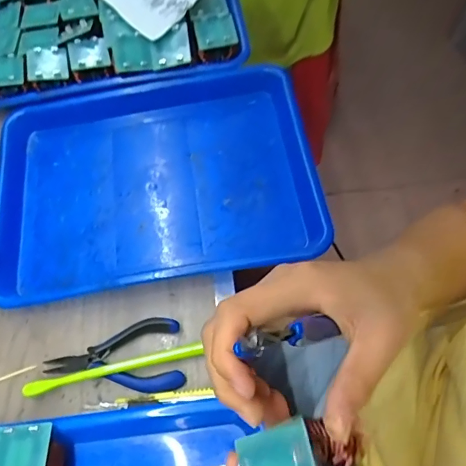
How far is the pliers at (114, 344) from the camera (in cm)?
38.2
